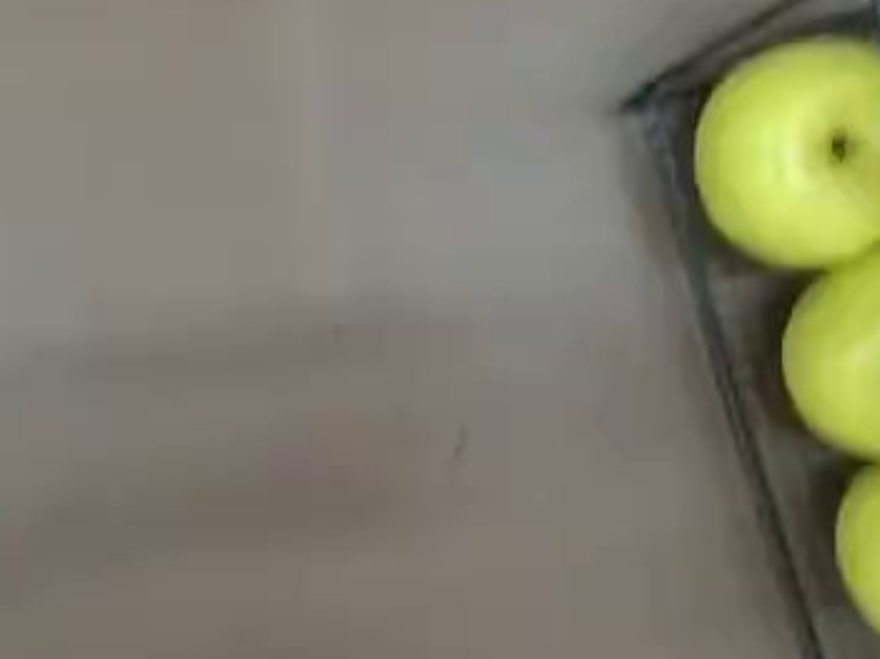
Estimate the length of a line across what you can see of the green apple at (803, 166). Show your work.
Actual size ≈ 10.4 cm
Endpoints: (775, 49), (828, 264)
Size in pixels = √((828 - 775)² + (264 - 49)²) = 221 px
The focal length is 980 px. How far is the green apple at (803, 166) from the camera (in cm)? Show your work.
Distance = focal length × actual size / size in pixels = 980 × 10.4 / 221 = 46.1 cm
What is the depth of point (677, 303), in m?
0.557
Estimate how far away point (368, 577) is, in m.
0.589
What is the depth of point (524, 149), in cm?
55.3
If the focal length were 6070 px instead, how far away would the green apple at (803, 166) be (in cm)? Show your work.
Distance = focal length × actual size / size in pixels = 6070 × 10.4 / 221 = 285.6 cm
